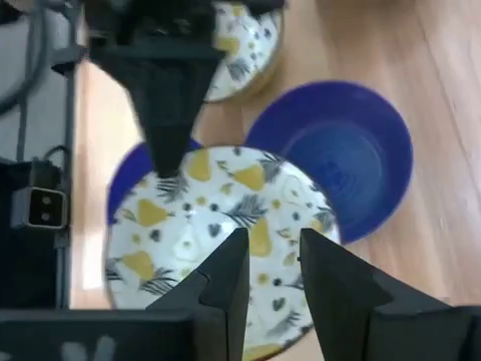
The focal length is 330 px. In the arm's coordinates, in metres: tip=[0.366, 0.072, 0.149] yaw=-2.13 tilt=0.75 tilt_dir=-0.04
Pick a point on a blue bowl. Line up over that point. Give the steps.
Blue bowl: at (332, 125)
Going straight down, the gripper lands at: (342, 257)
Offset right in the image ≈ 0.002 m
Offset up in the image ≈ 0.105 m
Image right, in the arm's axes = (cos(yaw), sin(yaw)) = (cos(-2.13), sin(-2.13)) = (-0.531, -0.848)
Image up, in the arm's axes = (-sin(yaw), cos(yaw)) = (0.848, -0.531)
Move = offset right × image right + offset up × image up = 0.002 × (-0.531, -0.848) + 0.105 × (0.848, -0.531) = (0.088, -0.057) m
New position = tip + move = (0.366, 0.072) + (0.088, -0.057) = (0.454, 0.015) m
Length of the move = √(0.088² + (-0.057)²) = 0.105 m
Lined up already (within 0.02 m)? 0.105 ≥ 0.02, so no
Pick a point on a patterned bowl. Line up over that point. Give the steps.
Patterned bowl: at (237, 189)
Going straight down, the gripper lands at: (342, 257)
Offset right in the image ≈ -0.044 m
Offset up in the image ≈ 0.037 m
Image right, in the arm's axes = (cos(yaw), sin(yaw)) = (cos(-2.13), sin(-2.13)) = (-0.531, -0.848)
Image up, in the arm's axes = (-sin(yaw), cos(yaw)) = (0.848, -0.531)
Move = offset right × image right + offset up × image up = -0.044 × (-0.531, -0.848) + 0.037 × (0.848, -0.531) = (0.055, 0.018) m
New position = tip + move = (0.366, 0.072) + (0.055, 0.018) = (0.421, 0.090) m
Length of the move = √(0.055² + 0.018²) = 0.058 m
Lined up already (within 0.02 m)? 0.058 ≥ 0.02, so no
